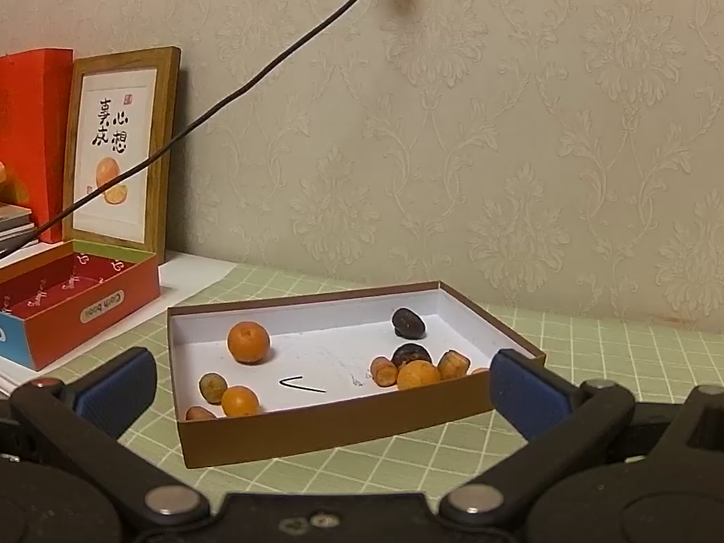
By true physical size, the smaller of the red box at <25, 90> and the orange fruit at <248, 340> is the orange fruit.
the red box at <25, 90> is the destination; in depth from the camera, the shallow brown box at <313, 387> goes farther
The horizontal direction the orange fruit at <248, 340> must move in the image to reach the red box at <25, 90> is left.
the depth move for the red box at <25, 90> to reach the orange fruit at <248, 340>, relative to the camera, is closer
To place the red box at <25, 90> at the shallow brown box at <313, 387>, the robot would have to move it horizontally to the right in the image.
